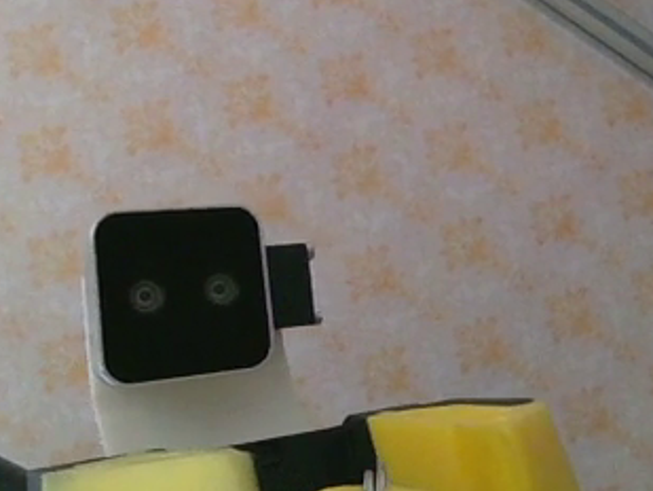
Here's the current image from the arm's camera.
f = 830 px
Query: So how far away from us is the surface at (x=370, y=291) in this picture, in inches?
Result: 30.3 in
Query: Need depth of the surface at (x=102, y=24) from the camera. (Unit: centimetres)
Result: 76.9 cm
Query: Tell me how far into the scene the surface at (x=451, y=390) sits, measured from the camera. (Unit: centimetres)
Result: 76.9 cm
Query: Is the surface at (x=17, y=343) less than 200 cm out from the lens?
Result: Yep
